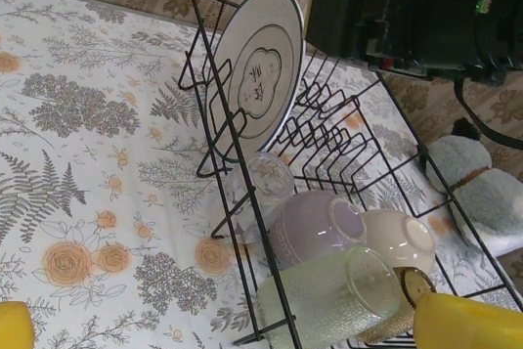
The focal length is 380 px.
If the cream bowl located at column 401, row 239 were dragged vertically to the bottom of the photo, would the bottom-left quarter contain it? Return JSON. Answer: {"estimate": "no"}
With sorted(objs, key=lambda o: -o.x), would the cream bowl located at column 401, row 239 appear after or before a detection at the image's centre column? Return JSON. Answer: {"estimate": "before"}
